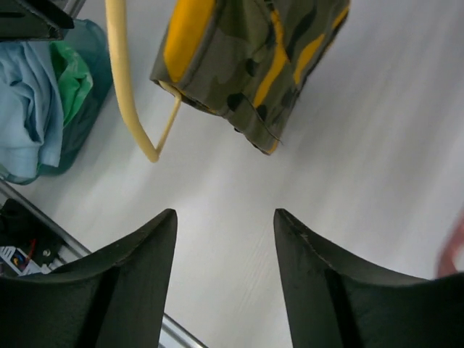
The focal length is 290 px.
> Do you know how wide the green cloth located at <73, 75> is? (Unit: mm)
59 mm
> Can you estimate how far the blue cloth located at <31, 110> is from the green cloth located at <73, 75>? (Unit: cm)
9.6 cm
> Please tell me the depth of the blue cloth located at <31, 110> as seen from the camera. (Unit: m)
0.460 m
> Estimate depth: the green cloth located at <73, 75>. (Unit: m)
0.504 m
